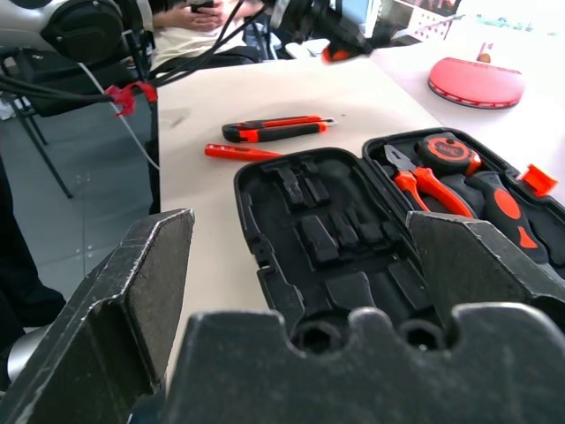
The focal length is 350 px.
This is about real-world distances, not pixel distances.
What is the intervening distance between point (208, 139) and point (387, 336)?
0.445 meters

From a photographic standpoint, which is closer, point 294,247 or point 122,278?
point 122,278

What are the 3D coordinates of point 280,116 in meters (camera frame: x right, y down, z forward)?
(0.004, -0.136, 0.503)

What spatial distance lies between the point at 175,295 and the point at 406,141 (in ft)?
1.282

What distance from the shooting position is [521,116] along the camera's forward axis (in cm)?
48.8

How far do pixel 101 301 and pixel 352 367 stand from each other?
4.1cm

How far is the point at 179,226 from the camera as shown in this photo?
90mm

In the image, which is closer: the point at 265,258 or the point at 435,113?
the point at 265,258

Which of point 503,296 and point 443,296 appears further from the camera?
point 443,296

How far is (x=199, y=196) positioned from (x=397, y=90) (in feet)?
1.217

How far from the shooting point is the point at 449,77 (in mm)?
561

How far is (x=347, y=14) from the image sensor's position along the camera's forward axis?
41.7cm

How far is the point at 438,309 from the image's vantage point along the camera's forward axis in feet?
0.282

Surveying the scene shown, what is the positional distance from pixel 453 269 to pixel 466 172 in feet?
1.140

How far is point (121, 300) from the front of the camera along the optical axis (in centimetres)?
5.8

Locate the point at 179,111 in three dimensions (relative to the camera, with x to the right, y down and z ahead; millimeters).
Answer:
(-145, -147, 516)

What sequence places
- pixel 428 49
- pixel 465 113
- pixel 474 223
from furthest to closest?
pixel 428 49
pixel 465 113
pixel 474 223

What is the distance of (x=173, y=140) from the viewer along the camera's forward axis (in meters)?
0.464

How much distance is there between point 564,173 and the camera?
14.94 inches

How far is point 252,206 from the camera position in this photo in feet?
1.158

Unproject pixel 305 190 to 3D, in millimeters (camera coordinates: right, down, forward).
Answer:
(29, -22, 370)

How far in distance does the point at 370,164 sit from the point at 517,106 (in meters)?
0.305

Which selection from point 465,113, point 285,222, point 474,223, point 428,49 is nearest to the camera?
point 474,223
